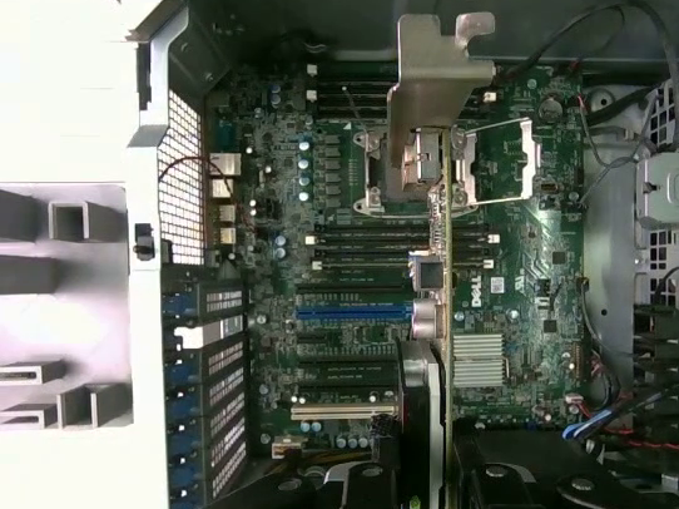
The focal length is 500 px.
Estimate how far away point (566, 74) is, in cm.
41.6
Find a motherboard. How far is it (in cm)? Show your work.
Position in the image: (330, 238)
Edges: (237, 264), (581, 243)
Apparent size = √((581 − 237)² + (264 − 243)²) = 345 px
Actual size ≈ 29.1 cm
Distance from the camera = focal length × actual size / apparent size = 500 × 29.1 / 345 = 42.2 cm
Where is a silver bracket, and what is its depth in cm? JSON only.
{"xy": [439, 75], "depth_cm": 12.1}
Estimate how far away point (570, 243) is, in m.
0.42
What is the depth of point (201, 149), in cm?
36.6
